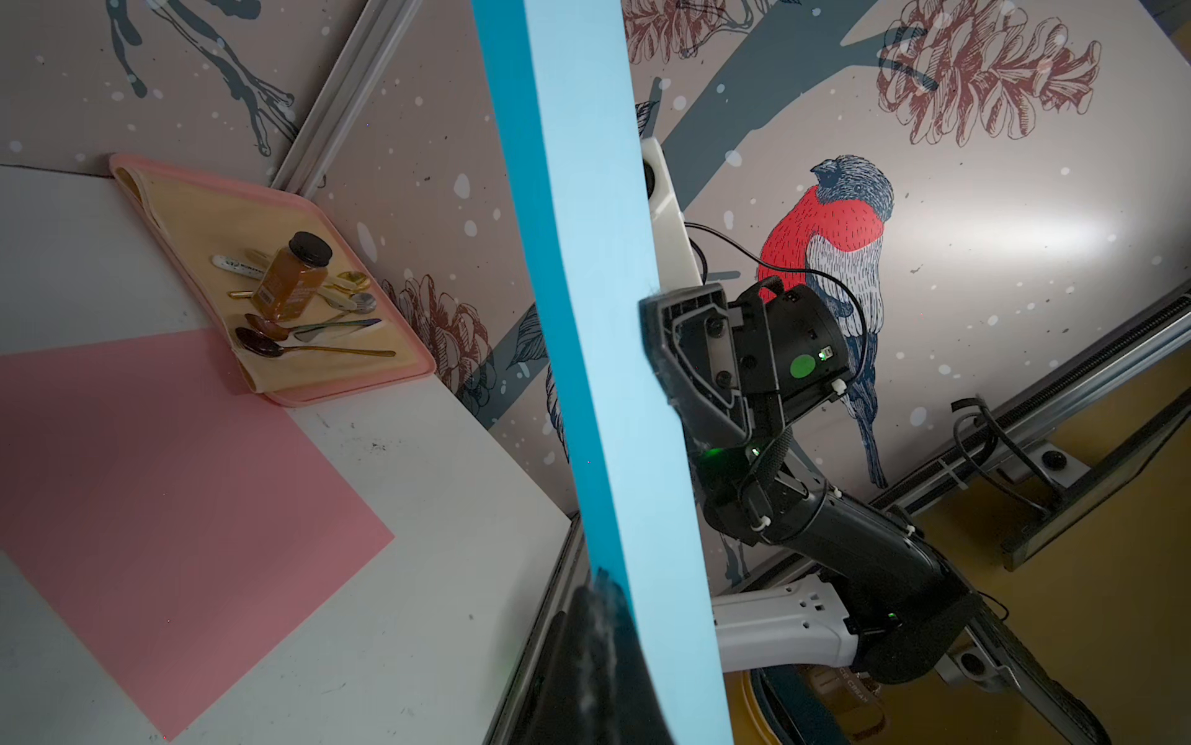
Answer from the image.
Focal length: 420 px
[INFO] object length the jar (millimeters): 111
[INFO] nearer the camera, the jar or the pale pink sheet: pale pink sheet
